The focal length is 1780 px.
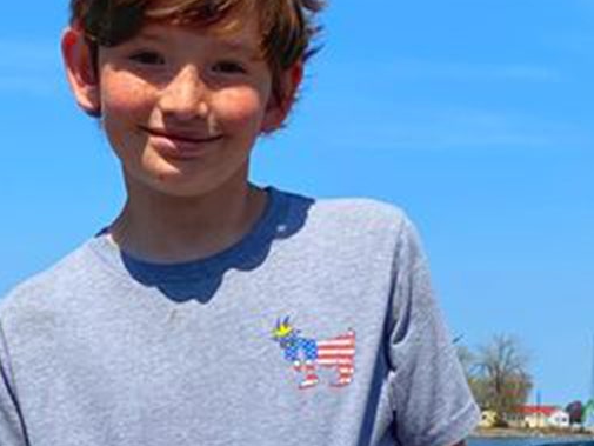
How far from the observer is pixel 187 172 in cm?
301

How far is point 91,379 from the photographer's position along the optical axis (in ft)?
10.1

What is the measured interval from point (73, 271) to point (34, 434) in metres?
0.30

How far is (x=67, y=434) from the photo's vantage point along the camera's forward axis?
3.08 metres

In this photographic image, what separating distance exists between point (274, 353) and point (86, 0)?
27.5 inches

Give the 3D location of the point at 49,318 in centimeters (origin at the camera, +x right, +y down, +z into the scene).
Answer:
(-44, 17, 315)

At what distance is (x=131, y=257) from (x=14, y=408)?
344mm

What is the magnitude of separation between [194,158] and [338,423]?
51 cm

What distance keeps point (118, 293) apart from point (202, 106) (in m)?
0.39

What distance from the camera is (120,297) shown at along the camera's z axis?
3124mm

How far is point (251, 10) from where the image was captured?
2.98 meters

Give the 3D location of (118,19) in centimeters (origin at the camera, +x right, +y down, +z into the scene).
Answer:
(-30, -35, 302)

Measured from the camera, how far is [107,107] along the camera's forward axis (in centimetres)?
306

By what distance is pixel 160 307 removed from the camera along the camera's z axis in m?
3.09

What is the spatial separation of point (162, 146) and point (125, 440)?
51 cm

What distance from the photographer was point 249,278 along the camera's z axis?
10.1 ft

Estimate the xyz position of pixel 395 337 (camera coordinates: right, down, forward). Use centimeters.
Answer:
(17, 20, 306)

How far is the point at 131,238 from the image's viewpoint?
3.18 m
